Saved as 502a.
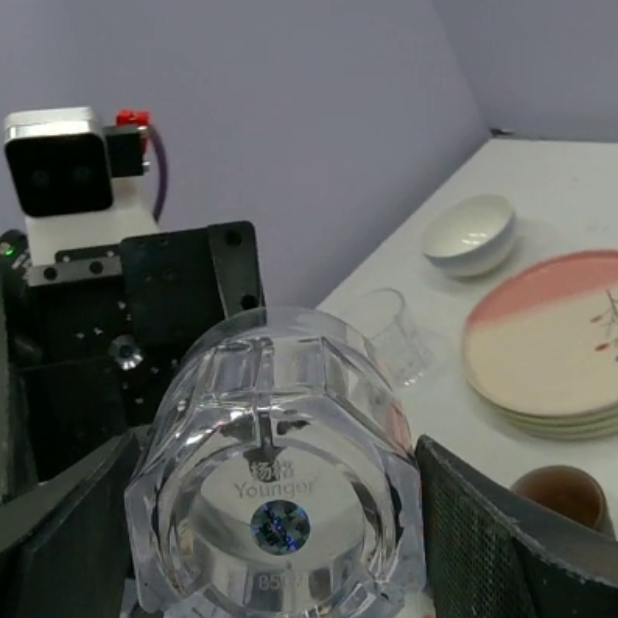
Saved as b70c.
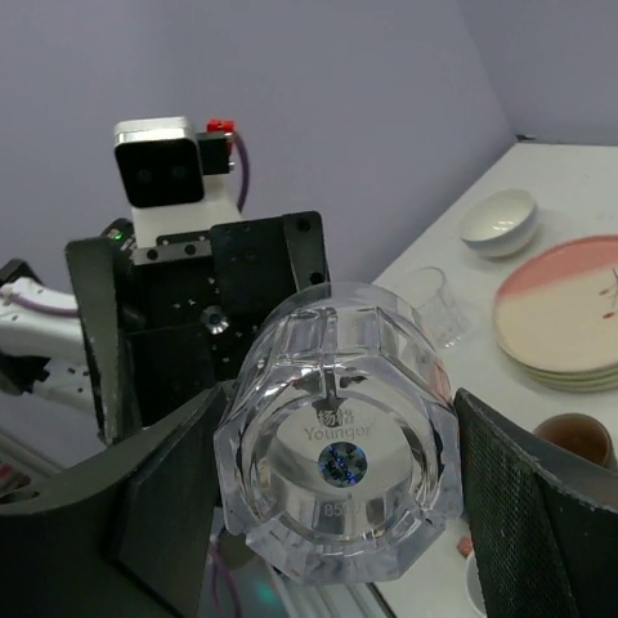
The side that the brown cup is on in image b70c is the right.
